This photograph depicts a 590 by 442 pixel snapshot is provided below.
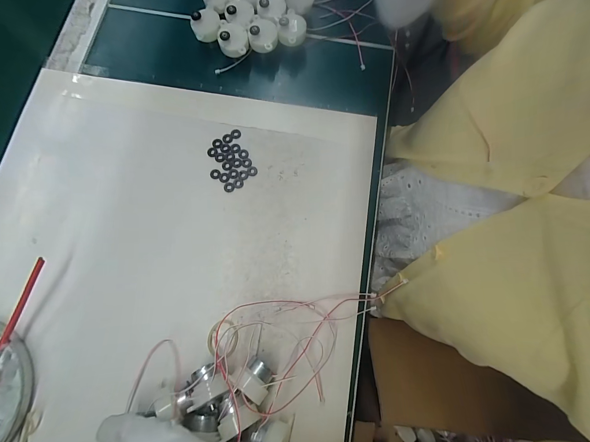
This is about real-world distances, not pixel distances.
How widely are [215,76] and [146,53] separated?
0.089 meters

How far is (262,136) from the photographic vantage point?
29.7cm

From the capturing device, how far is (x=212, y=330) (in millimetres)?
250

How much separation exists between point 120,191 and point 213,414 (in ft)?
0.751

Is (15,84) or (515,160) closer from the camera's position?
(515,160)

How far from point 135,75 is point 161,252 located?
0.206m

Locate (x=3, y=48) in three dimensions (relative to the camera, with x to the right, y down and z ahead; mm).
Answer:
(-702, -415, 662)

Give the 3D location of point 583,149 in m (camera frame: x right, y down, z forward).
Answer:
(0.154, -0.039, 0.147)

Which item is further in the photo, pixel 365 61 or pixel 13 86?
pixel 13 86

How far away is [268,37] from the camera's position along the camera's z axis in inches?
11.61

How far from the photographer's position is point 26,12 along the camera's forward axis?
66.4 cm

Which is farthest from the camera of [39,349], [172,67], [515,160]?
[172,67]

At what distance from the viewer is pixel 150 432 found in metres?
0.192

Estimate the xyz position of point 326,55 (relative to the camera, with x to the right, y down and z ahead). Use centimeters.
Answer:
(3.6, -19.2, 31.7)

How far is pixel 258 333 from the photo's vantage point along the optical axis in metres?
0.253

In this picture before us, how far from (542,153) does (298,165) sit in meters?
0.191

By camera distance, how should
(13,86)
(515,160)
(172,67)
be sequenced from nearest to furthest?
(515,160) < (172,67) < (13,86)

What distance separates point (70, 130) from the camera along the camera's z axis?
295 mm

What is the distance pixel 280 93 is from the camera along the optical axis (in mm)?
308

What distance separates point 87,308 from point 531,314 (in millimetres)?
346

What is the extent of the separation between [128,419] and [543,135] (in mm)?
340

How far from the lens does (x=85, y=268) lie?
26.3cm
